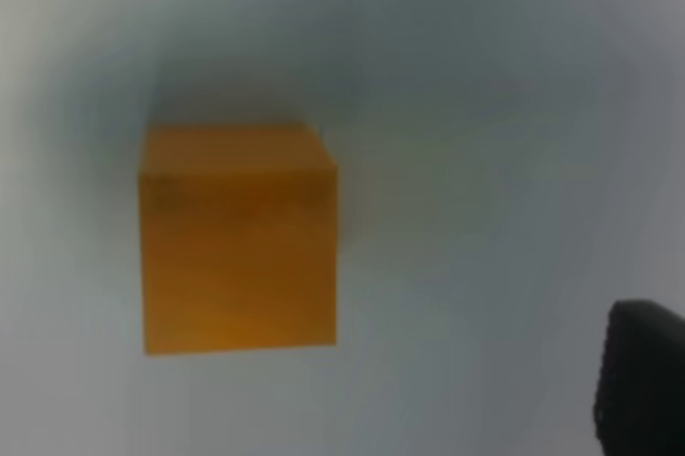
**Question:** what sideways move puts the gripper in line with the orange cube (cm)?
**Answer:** left 0.4 cm

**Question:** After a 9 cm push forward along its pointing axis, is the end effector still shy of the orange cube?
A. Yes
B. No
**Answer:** B. No

